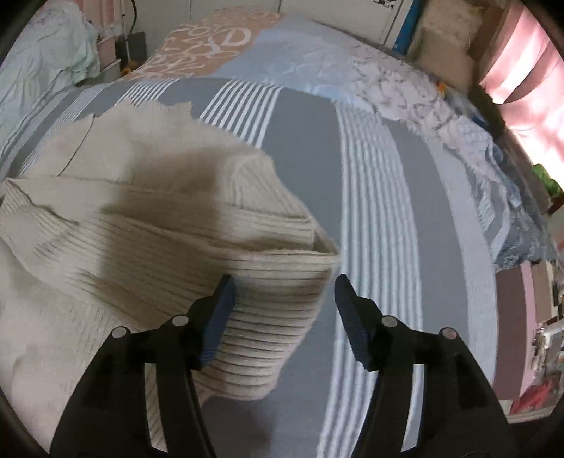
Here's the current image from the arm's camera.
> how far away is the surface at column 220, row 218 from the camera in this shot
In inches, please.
Looks like 5.8 in.
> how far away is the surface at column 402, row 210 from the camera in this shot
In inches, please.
Looks like 8.4 in.
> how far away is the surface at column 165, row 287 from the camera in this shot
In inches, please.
Looks like 4.6 in.
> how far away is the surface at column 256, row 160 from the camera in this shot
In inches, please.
Looks like 7.1 in.
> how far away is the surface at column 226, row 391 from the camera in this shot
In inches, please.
Looks like 3.7 in.
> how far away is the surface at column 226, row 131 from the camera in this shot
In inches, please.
Looks like 8.0 in.
